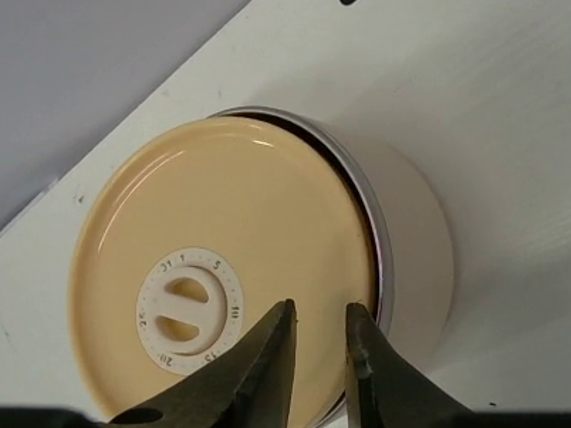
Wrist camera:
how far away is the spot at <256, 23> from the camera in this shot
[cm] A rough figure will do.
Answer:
28 centimetres
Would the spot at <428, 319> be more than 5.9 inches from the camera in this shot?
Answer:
Yes
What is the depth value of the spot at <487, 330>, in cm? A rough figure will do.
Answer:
20 centimetres
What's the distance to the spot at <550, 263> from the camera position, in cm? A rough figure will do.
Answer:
19 centimetres
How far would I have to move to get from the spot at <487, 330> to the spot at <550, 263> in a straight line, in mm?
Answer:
35 millimetres
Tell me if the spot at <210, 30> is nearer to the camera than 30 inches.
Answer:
Yes
